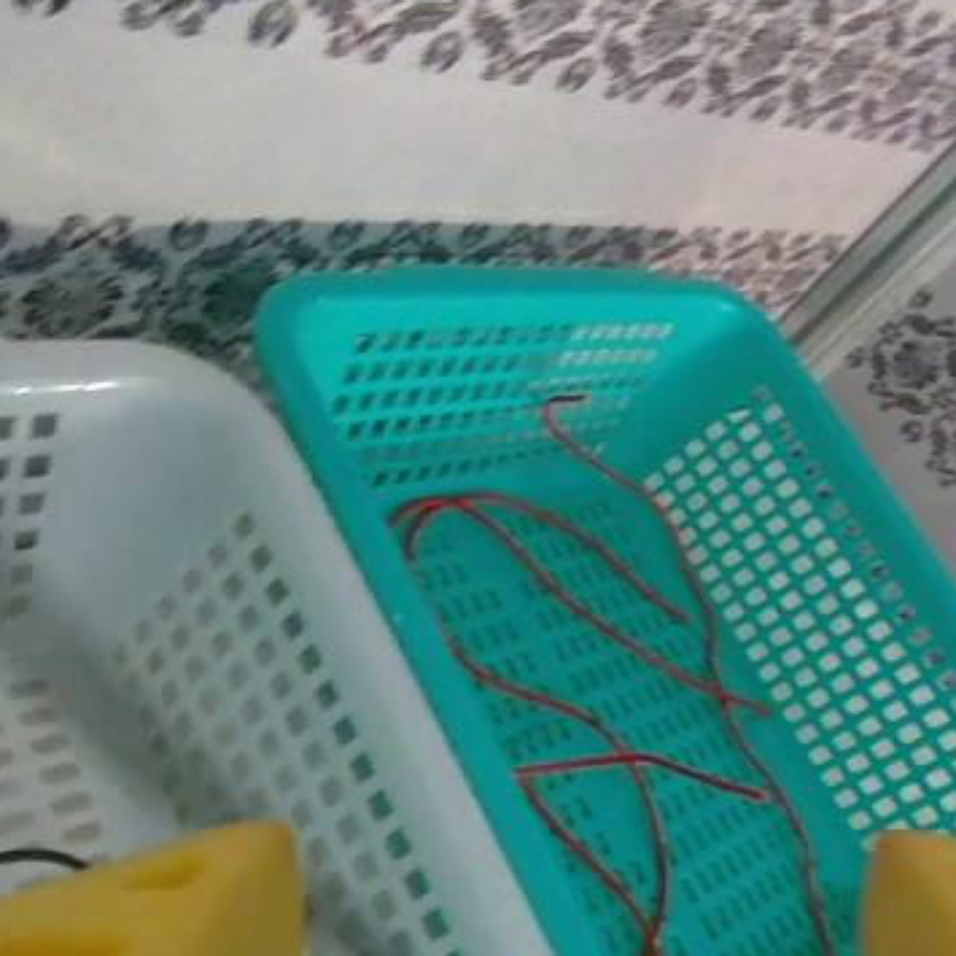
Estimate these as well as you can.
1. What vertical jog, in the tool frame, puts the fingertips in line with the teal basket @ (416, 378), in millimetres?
down by 62 mm
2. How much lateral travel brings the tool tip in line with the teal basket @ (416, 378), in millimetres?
left by 61 mm
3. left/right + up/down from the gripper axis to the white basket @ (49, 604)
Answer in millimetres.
left by 157 mm, down by 94 mm
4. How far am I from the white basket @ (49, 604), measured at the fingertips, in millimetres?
267 mm
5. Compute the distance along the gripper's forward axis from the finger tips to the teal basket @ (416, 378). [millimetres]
301 mm
